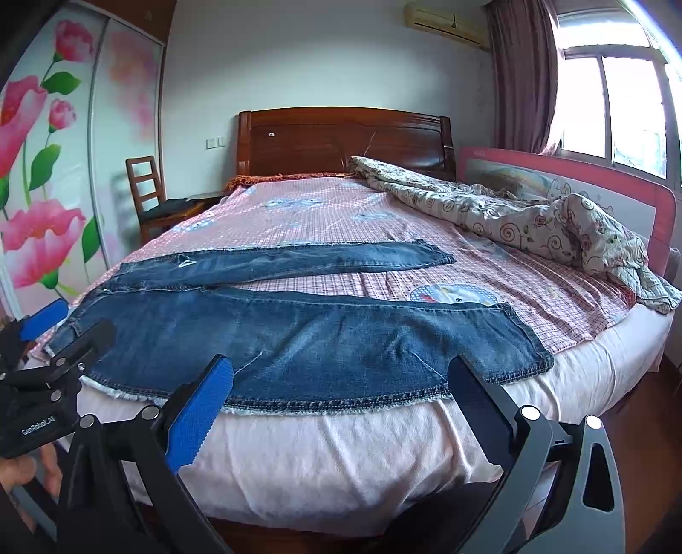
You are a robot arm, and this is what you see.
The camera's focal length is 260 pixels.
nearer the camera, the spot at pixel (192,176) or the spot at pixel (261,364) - The spot at pixel (261,364)
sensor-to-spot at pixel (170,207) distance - 1302 mm
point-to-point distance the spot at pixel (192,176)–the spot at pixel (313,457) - 2317 mm
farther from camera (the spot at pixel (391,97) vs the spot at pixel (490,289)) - The spot at pixel (391,97)
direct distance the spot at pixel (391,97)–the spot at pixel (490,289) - 2065 mm
